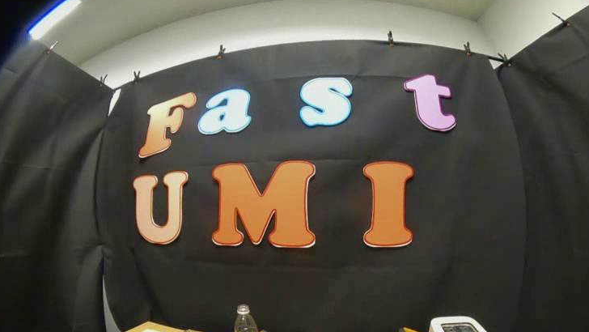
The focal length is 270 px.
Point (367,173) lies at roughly 81 centimeters from the camera.
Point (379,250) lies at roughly 72 centimeters from the camera.
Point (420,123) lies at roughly 84 centimeters from the camera.
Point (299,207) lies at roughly 80 centimeters from the camera.
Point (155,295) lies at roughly 78 centimeters from the camera.
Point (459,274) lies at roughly 64 centimeters from the camera.
